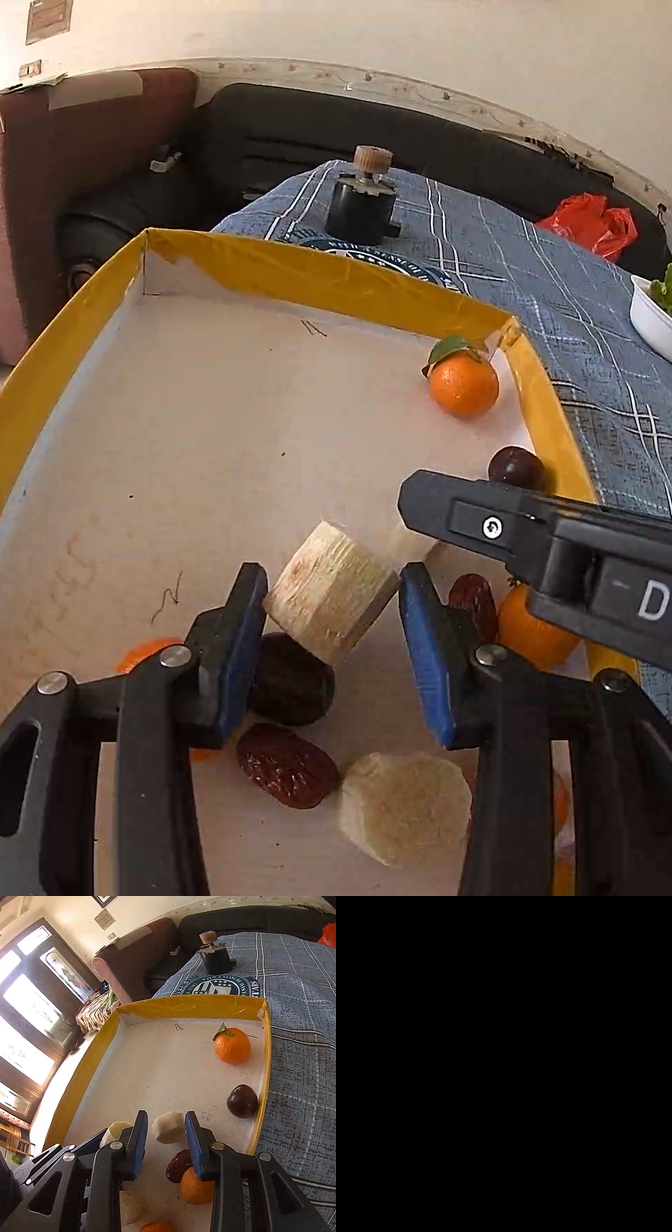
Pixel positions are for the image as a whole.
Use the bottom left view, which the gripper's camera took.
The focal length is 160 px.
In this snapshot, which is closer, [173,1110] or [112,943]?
[173,1110]

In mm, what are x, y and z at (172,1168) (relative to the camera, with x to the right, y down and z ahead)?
(4, 84, 108)

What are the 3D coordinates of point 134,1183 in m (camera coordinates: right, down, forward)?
(-0.034, 0.119, 0.124)

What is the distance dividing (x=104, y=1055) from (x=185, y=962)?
122.7 cm

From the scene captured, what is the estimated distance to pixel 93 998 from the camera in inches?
87.88

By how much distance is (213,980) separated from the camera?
261mm

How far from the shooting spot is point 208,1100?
5.76 inches

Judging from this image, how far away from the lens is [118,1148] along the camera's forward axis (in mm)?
71

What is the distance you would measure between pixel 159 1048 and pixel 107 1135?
0.421ft

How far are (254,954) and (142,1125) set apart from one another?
1.333 ft

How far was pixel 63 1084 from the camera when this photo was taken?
6.427 ft

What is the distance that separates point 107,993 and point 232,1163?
2303mm

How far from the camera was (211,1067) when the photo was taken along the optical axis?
6.49 inches

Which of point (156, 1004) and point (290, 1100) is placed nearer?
point (290, 1100)

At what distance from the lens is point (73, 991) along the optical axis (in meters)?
2.376

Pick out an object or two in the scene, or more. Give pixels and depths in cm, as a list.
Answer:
- dark plum (241, 1101): 11.2 cm
- red date (179, 1165): 10.7 cm
- smaller pale chunk (168, 1128): 11.6 cm

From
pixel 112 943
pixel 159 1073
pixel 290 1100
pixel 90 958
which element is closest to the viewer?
pixel 290 1100

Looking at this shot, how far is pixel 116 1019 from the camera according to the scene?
0.252 metres
